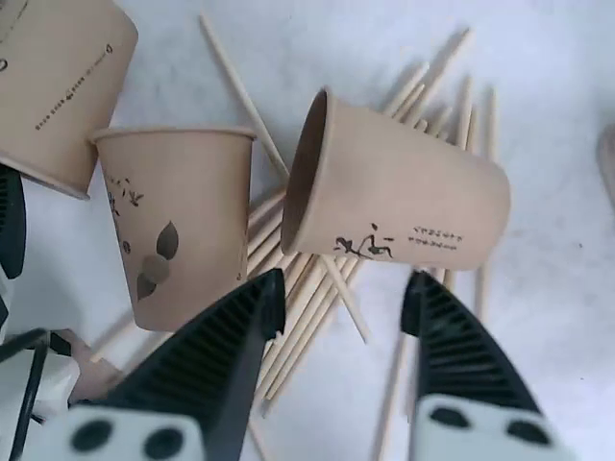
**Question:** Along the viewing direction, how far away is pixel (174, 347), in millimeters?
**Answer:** 98

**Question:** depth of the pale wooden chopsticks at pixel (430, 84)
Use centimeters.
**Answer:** 24

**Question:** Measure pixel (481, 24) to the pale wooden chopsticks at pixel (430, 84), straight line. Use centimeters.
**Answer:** 4

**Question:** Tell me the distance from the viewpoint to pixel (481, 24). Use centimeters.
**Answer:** 23

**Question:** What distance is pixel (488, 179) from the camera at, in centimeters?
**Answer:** 18

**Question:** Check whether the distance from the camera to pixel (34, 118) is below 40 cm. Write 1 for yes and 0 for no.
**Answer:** 1

